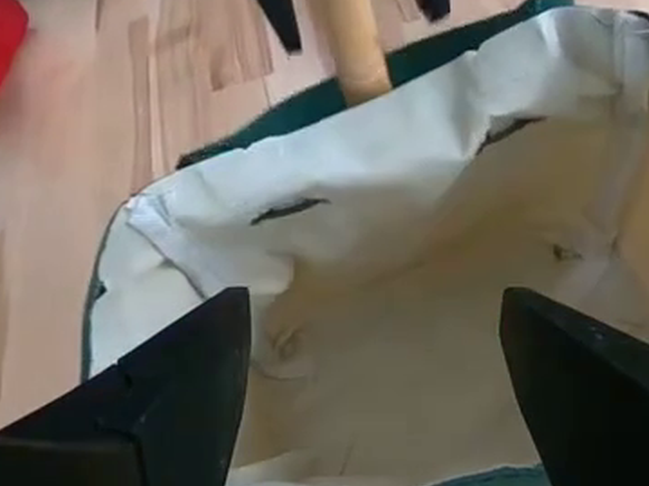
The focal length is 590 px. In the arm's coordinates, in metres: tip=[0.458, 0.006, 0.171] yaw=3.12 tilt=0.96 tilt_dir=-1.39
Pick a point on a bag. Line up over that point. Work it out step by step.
Bag: at (586, 163)
Spot straight below the gripper: (465, 458)
Error right in the image ≈ 0.058 m
Error up in the image ≈ 0.081 m
Image right, in the arm's axes = (cos(yaw), sin(yaw)) = (cos(3.12), sin(3.12)) = (-1.000, 0.022)
Image up, in the arm's axes = (-sin(yaw), cos(yaw)) = (-0.022, -1.000)
Move = error right × image right + error up × image up = 0.058 × (-1.000, 0.022) + 0.081 × (-0.022, -1.000) = (-0.060, -0.080) m
New position = tip + move = (0.458, 0.006) + (-0.060, -0.080) = (0.398, -0.074) m
Length of the move = √((-0.060)² + (-0.080)²) = 0.100 m
Already lined up (within 0.02 m)? 0.100 ≥ 0.02, so no
